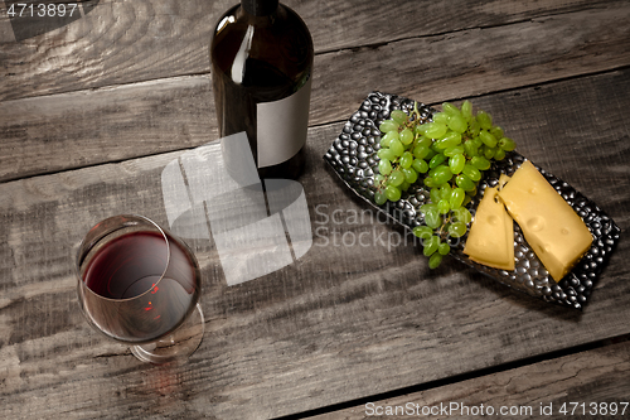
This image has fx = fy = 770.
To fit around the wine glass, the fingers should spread 9 cm.
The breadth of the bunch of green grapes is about 9 cm.
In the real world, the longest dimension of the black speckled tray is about 26 cm.
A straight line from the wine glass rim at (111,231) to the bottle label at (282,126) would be 15 cm long.
